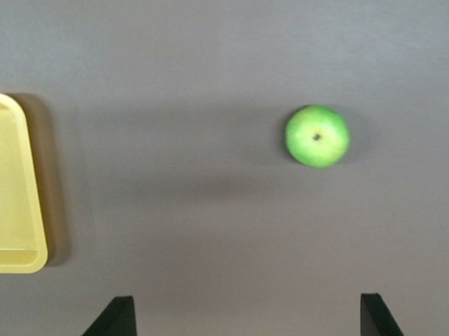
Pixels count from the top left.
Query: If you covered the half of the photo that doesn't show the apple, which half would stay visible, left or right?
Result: Right.
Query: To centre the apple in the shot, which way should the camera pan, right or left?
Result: Right.
